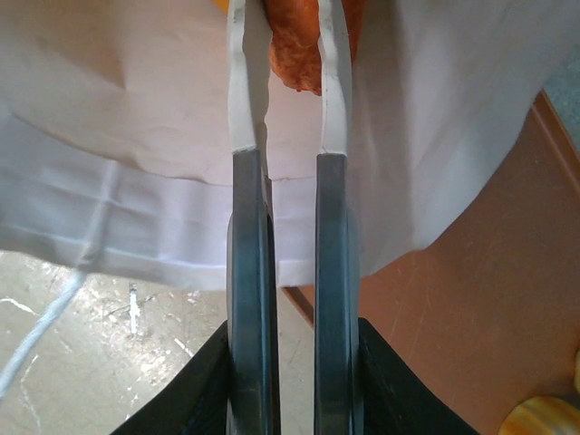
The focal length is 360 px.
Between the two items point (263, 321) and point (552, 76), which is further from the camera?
point (552, 76)

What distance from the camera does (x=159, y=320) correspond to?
267 mm

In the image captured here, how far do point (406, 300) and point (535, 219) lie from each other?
0.453 ft

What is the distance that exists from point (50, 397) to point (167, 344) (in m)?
0.090

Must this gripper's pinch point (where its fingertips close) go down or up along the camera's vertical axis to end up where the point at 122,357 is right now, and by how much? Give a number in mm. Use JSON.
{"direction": "down", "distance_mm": 74}

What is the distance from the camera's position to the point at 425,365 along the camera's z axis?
0.308m

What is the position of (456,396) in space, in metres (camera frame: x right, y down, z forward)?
(0.150, 0.163, 0.317)

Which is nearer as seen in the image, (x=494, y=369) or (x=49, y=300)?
(x=49, y=300)

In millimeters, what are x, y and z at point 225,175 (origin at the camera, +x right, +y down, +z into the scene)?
(-45, -28, 245)

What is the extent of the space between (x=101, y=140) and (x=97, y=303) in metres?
0.118

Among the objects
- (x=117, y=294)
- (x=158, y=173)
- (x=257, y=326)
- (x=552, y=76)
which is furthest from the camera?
(x=552, y=76)

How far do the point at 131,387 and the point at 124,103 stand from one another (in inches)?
8.17

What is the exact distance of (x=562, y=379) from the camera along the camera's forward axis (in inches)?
13.22

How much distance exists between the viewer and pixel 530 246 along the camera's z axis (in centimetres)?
31.4

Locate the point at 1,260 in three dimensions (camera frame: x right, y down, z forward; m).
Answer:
(-0.200, 0.031, 0.243)

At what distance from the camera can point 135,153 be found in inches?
9.12

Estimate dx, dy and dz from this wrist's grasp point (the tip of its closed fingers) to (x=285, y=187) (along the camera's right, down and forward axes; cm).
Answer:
(-0.5, -5.4, 16.7)

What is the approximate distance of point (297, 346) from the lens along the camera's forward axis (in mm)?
289

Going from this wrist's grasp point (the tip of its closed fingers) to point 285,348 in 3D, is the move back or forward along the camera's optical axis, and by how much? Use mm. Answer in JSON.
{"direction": "forward", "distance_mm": 191}

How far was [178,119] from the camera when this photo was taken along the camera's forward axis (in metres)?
0.236

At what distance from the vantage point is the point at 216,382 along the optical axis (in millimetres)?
68

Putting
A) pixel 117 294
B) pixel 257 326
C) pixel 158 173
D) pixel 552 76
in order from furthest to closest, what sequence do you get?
1. pixel 552 76
2. pixel 117 294
3. pixel 158 173
4. pixel 257 326

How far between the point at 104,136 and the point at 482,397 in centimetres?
37.9

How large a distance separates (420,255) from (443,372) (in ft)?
0.363

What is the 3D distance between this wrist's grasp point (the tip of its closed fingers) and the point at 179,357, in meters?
0.211

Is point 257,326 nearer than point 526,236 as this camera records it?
Yes

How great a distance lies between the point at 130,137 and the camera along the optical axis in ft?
0.756
